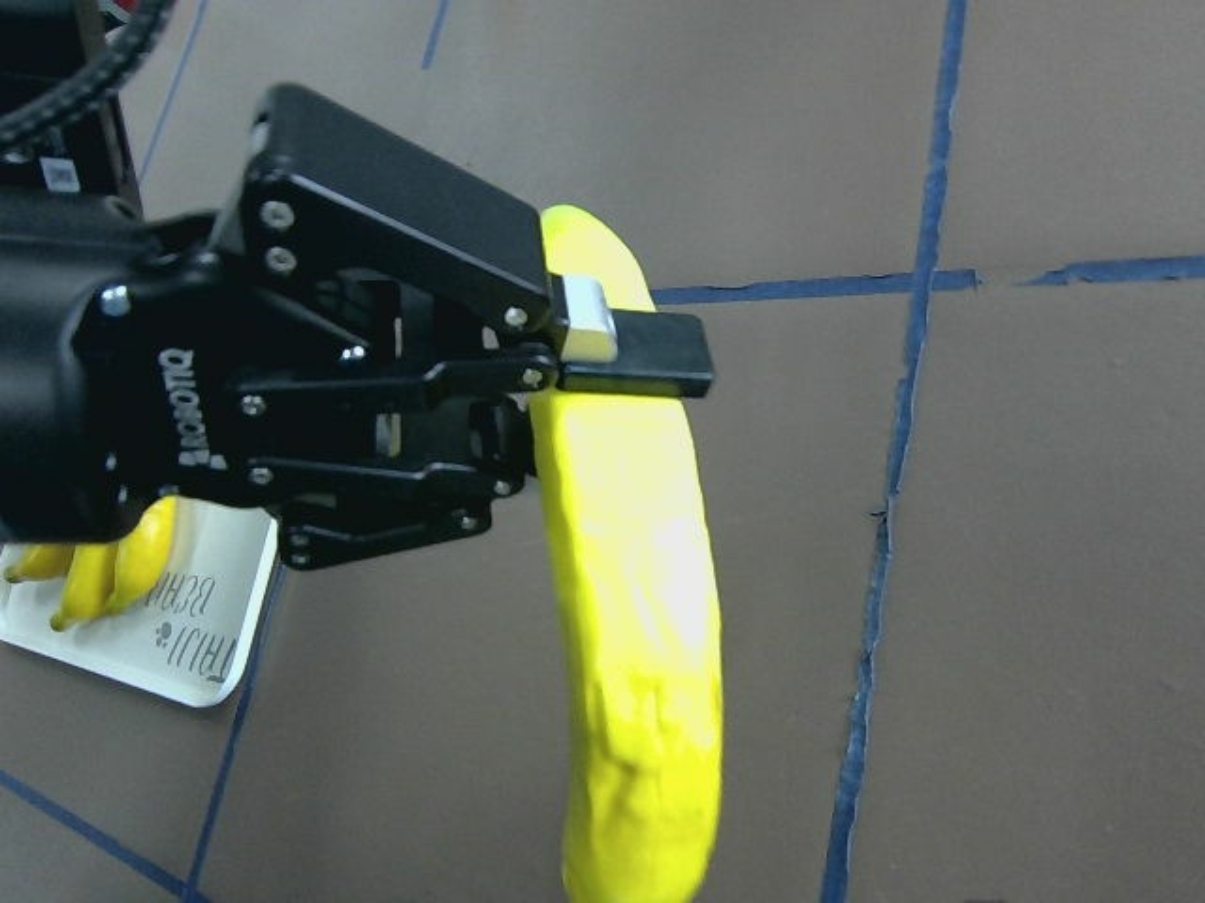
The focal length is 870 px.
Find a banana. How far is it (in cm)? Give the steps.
Location: (629, 546)
Edge pixels: (566, 650), (719, 640)
Apparent size = sqrt((719 - 566)^2 + (650 - 640)^2) = 153 px
Real size ≈ 3.6 cm
Depth = focal length * real size / apparent size = 870 * 3.6 / 153 = 20.5 cm
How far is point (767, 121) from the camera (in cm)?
48.1
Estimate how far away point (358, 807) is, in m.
0.495
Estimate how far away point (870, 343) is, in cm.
41.0
